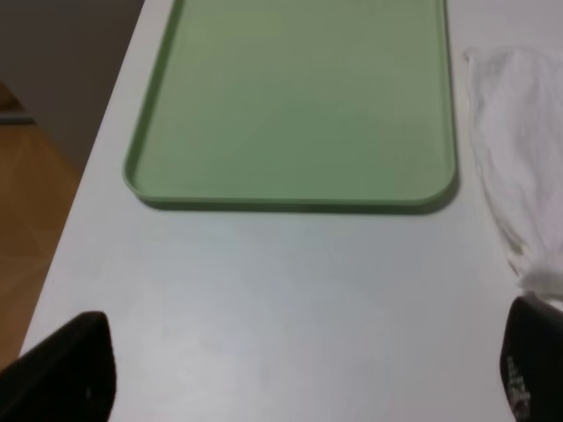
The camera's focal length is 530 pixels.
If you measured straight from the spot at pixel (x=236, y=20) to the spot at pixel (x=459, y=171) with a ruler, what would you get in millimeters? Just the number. 258
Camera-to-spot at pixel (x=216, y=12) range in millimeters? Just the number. 516
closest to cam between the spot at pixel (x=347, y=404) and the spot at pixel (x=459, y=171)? spot at pixel (x=347, y=404)
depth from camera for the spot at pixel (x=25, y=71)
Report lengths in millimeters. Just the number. 928
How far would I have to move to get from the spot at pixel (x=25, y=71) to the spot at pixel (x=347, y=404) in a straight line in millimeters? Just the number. 859
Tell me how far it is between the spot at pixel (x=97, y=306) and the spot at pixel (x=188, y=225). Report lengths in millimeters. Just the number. 85
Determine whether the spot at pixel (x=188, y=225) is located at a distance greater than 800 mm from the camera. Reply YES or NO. NO
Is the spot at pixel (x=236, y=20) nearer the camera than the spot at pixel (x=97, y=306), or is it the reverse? spot at pixel (x=97, y=306)
